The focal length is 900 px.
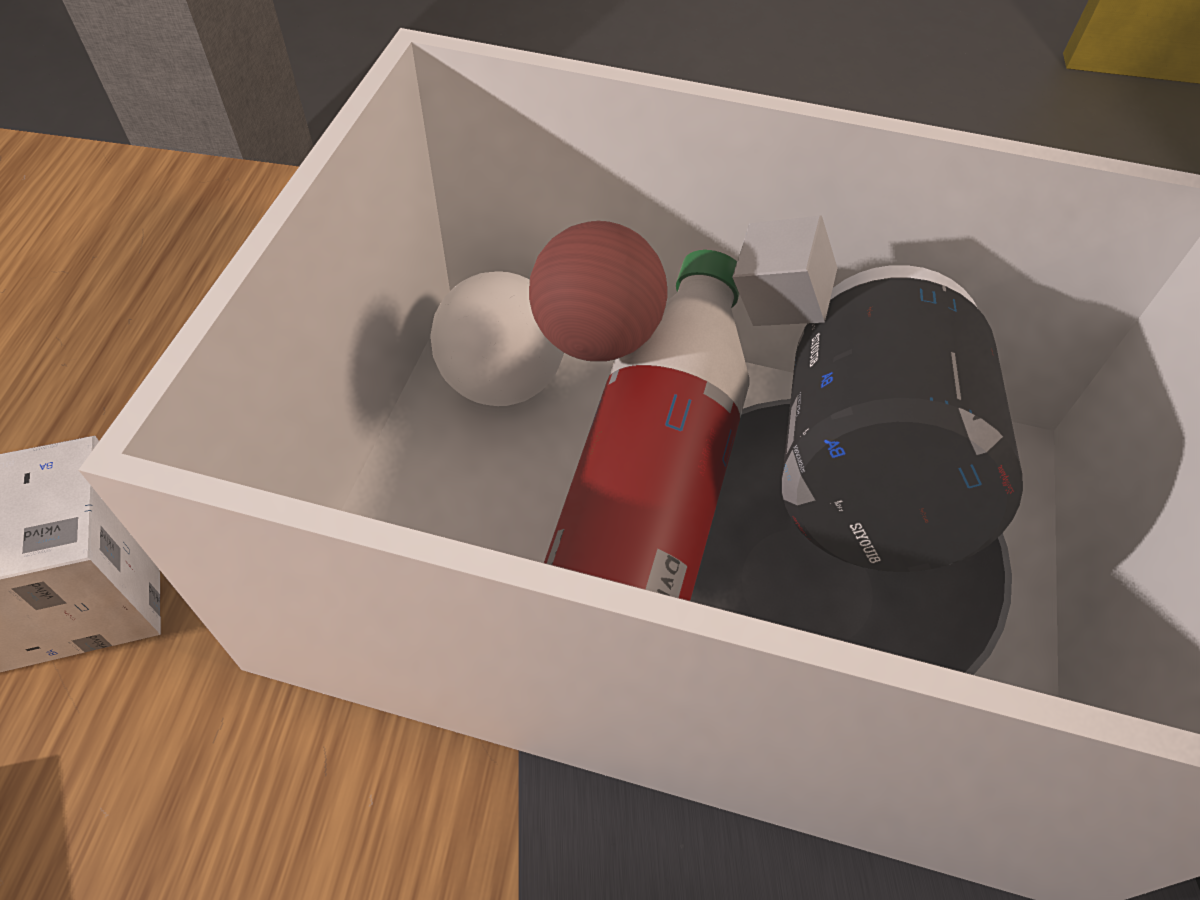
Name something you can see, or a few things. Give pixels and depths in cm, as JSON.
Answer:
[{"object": "bottle", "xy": [660, 443], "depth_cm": 35.9}, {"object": "block", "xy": [786, 271], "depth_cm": 37.0}]

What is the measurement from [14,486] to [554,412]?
10.17 inches

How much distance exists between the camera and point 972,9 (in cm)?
218.7

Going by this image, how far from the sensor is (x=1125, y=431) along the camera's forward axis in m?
0.419

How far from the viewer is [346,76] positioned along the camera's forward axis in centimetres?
196.6

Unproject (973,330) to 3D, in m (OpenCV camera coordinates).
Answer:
(0.151, -0.048, 0.366)

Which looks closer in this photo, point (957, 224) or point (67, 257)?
point (957, 224)

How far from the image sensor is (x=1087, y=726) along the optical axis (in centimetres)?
24.4

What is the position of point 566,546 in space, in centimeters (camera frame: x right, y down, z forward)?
(-1.3, 3.7, 35.0)

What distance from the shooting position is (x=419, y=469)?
48.5 cm

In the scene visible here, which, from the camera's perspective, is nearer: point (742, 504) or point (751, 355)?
point (742, 504)

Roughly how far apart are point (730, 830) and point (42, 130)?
2.041 m

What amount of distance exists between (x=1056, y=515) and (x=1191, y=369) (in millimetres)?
126

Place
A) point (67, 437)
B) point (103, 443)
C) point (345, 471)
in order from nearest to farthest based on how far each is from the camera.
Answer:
point (103, 443), point (345, 471), point (67, 437)

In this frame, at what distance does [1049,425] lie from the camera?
508mm

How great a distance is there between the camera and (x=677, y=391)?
0.368 metres

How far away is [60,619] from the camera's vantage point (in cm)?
39.7

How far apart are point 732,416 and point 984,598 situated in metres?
0.147
